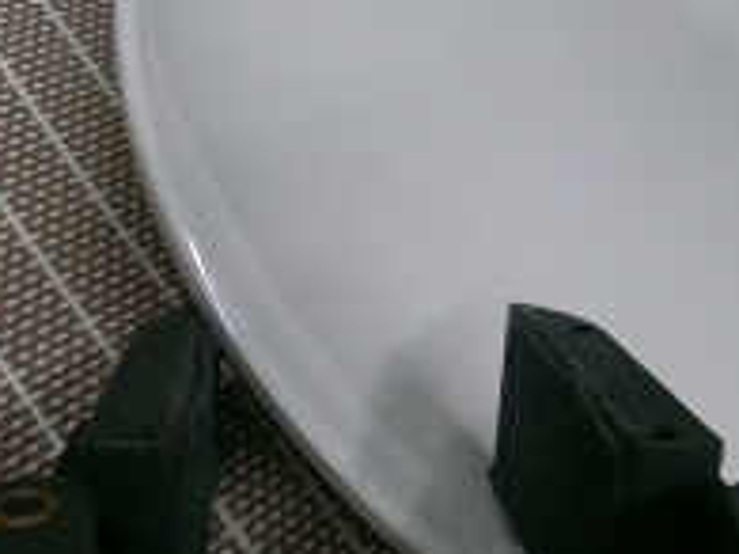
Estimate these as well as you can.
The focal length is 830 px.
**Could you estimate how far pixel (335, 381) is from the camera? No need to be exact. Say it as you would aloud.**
Ten centimetres

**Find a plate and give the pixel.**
(634, 165)

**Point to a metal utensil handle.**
Not in the image

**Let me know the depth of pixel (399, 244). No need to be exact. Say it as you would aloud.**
Twelve centimetres

